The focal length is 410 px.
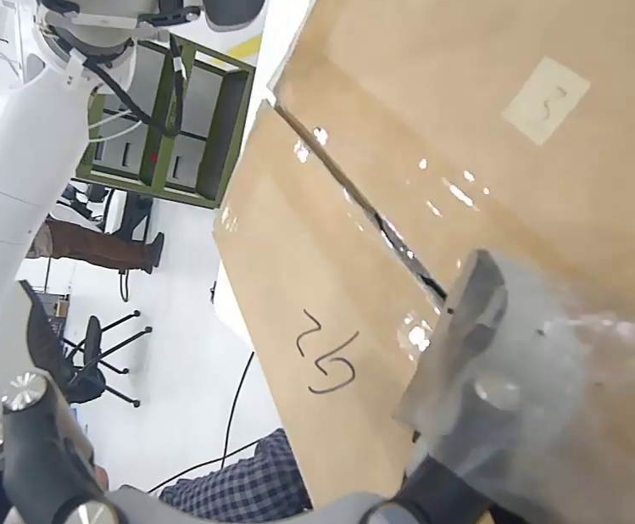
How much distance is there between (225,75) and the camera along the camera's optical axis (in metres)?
1.820

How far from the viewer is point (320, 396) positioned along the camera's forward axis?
0.643ft

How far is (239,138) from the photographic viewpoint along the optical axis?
1738 mm

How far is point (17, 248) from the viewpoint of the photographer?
31.7 cm

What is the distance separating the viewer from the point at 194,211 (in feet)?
8.046

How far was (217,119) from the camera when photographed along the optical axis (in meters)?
1.887

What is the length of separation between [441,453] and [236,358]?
193.8 cm

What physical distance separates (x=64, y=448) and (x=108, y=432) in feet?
13.215

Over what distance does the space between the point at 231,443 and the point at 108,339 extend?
81.02 inches

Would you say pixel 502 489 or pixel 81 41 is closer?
pixel 502 489

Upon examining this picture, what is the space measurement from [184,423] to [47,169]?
226.3 centimetres

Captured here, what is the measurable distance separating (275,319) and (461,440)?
0.170m

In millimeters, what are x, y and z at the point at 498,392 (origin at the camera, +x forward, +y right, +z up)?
(75, 32, -23)

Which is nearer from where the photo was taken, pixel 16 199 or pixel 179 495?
pixel 16 199

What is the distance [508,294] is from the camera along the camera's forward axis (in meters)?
0.085

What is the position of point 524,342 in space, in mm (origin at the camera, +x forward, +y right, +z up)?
(81, 39, -15)

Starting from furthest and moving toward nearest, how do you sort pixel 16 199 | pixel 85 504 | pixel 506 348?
1. pixel 16 199
2. pixel 506 348
3. pixel 85 504

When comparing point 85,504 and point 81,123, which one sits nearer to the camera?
point 85,504

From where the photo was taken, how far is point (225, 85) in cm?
183.0

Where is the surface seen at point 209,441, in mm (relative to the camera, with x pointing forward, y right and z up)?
(2004, -559, -920)

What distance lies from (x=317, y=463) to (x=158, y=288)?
2.867 metres

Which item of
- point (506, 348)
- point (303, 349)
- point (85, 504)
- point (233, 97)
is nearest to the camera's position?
point (85, 504)

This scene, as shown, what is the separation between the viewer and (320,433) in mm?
193
